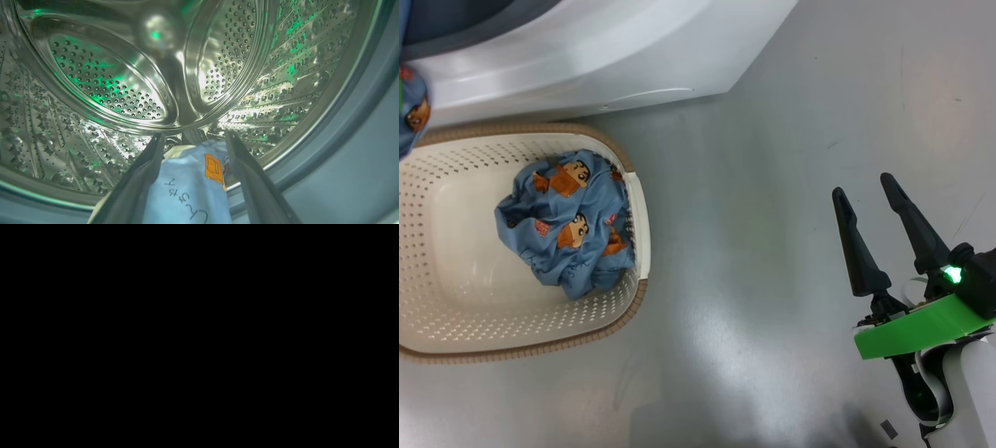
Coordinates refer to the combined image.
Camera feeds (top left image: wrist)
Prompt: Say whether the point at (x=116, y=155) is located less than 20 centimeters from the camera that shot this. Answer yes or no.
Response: No

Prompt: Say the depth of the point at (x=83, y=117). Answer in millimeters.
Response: 354 millimeters

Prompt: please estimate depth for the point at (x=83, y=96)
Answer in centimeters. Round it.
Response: 37 centimeters

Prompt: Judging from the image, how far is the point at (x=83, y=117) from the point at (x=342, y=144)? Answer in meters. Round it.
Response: 0.45 meters

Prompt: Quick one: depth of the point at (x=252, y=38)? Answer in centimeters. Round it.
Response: 38 centimeters

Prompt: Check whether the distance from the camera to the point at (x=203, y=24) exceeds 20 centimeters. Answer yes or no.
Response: Yes

